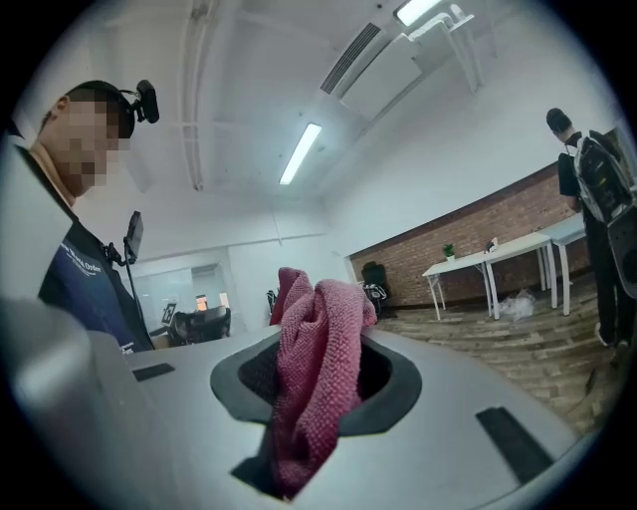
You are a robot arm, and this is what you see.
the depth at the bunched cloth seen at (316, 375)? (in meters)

Around 0.06 meters.

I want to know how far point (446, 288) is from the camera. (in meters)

2.02 meters.

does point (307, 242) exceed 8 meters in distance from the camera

no

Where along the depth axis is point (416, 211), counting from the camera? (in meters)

Its depth is about 2.17 meters.

